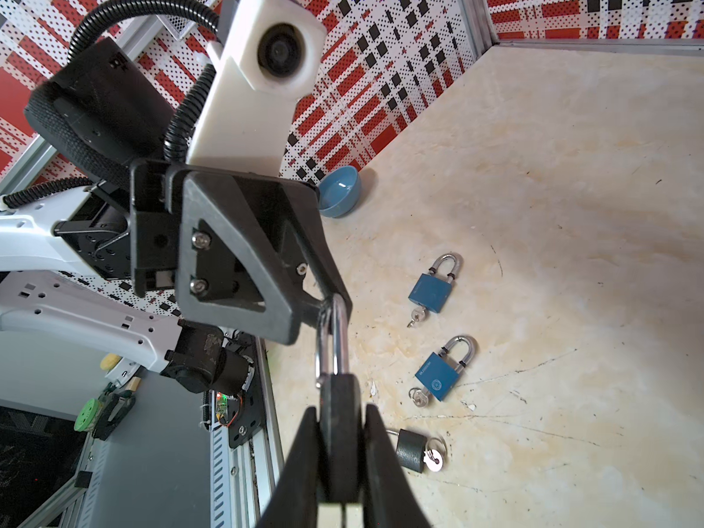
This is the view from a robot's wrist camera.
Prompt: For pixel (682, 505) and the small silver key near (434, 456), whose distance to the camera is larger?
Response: small silver key near (434, 456)

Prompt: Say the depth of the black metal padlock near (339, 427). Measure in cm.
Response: 7.8

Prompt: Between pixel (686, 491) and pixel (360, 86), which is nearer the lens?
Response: pixel (686, 491)

